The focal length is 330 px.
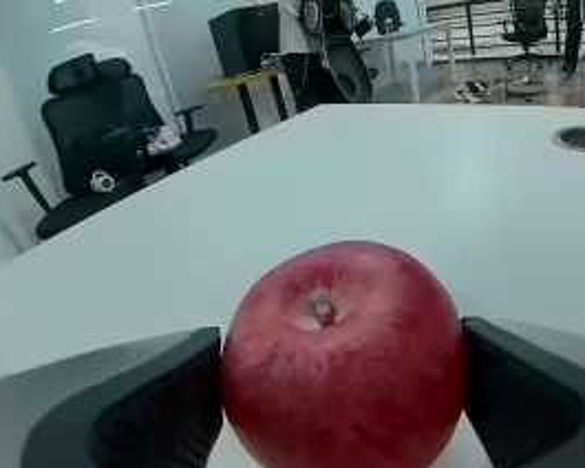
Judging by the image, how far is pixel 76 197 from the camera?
1743mm

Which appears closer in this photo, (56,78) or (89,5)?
(56,78)

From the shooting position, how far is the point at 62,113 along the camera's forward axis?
169.9 centimetres

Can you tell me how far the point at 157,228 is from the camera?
0.376m

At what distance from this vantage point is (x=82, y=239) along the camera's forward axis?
0.406m

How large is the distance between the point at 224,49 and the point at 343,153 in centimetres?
234.2

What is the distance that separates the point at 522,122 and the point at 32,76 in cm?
271.8

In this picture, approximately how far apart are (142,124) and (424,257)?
245.2cm

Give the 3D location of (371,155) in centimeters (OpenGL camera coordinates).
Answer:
(9.3, 9.2, -37.5)

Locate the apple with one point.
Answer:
(343, 369)

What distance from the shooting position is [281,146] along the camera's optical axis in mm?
494

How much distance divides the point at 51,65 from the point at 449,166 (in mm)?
2657

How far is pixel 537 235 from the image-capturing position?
188mm

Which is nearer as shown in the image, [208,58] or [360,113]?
[360,113]

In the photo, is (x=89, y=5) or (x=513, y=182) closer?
(x=513, y=182)

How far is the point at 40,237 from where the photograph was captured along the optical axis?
1479mm

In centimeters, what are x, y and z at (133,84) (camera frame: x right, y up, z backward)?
(-118.3, 103.4, -217.1)

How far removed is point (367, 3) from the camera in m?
3.507
